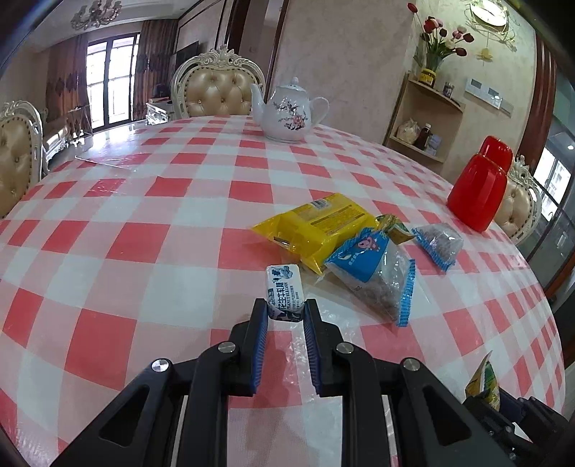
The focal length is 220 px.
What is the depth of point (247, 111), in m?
1.036
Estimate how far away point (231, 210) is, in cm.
24.0
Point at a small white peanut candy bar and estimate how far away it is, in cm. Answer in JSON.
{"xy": [284, 291], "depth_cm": 12.0}
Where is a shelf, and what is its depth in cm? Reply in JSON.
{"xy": [427, 118], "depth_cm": 87.3}
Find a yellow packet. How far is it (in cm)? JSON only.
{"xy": [316, 222], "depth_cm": 18.6}
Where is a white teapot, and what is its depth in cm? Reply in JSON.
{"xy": [287, 111], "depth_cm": 42.5}
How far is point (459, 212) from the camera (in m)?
0.393
